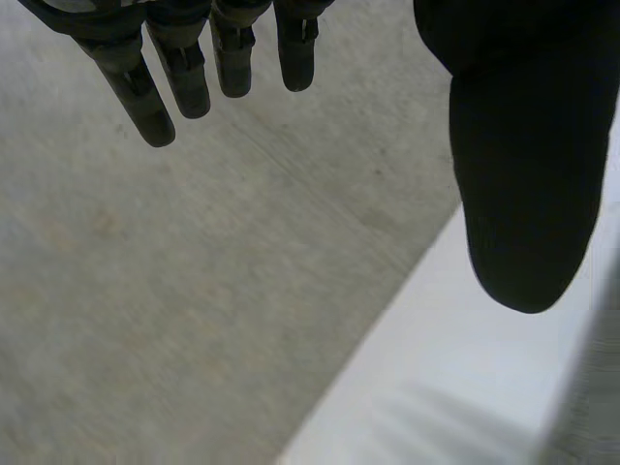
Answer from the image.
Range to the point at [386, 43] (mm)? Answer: Its depth is about 694mm.
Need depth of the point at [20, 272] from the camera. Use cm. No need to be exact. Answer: 50cm from the camera.
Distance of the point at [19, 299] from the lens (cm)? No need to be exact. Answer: It's 50cm away.
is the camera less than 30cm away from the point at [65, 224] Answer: Nope.
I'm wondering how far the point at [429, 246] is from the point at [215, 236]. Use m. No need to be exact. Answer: roughly 0.36m
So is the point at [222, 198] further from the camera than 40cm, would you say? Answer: Yep.
